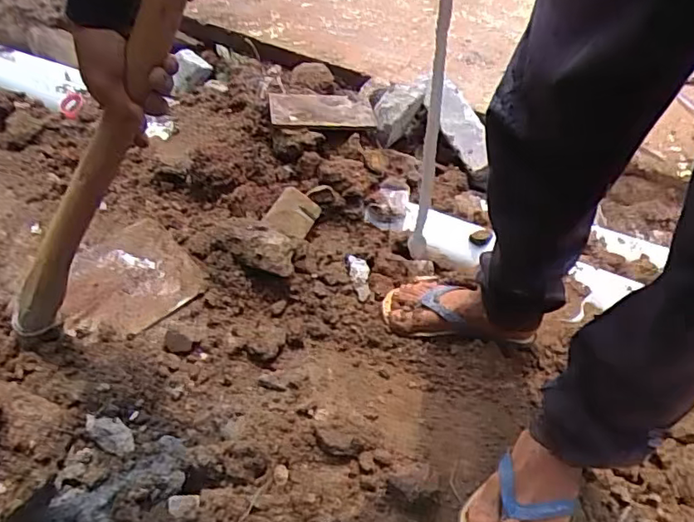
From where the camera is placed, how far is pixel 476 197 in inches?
43.75

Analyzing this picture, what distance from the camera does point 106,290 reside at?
89.4 centimetres

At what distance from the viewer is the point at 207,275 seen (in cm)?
92.9

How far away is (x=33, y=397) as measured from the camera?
20.49 inches

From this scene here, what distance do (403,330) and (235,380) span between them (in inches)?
10.48

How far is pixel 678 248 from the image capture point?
489 mm

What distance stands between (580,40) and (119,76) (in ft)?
1.467

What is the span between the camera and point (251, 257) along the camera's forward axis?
0.905 meters

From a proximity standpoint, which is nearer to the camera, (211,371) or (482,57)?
(211,371)

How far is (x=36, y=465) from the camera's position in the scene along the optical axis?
0.472m

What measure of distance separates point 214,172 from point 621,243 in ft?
2.537

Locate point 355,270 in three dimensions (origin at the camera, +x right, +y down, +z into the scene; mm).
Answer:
(15, 16, 965)

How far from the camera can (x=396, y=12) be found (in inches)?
57.78

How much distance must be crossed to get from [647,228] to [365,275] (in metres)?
0.602

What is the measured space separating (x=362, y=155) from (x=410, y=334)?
0.404 m

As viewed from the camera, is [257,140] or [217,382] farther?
[257,140]

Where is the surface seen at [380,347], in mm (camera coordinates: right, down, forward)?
(52, 134, 868)

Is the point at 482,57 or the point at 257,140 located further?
the point at 482,57

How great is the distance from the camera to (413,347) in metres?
0.871

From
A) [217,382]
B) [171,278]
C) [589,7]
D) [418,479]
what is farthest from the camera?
[171,278]

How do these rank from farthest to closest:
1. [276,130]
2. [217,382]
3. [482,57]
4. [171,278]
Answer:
[482,57] > [276,130] > [171,278] > [217,382]

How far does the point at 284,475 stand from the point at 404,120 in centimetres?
74.6

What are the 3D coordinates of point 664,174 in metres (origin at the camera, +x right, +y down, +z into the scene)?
(0.639, -0.173, 1.133)
